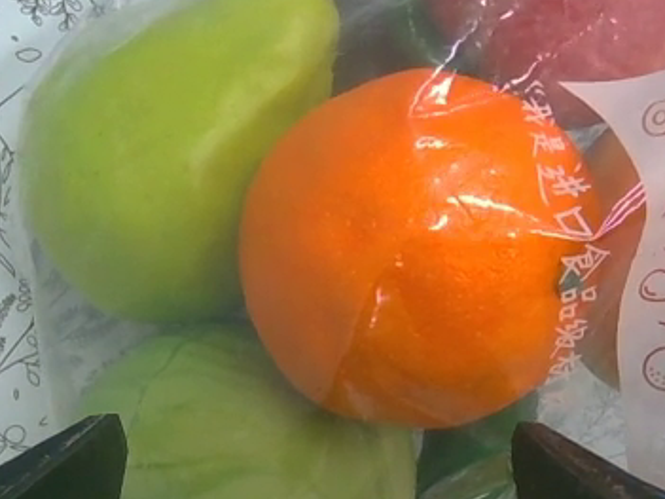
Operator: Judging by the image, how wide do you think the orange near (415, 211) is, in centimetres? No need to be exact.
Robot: around 6 centimetres
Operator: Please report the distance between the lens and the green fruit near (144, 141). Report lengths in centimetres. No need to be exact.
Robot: around 16 centimetres
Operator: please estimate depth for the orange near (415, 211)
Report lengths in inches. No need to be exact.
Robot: around 5 inches
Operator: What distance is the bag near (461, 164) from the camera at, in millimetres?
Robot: around 128 millimetres
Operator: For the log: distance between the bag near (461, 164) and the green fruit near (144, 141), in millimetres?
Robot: around 72 millimetres
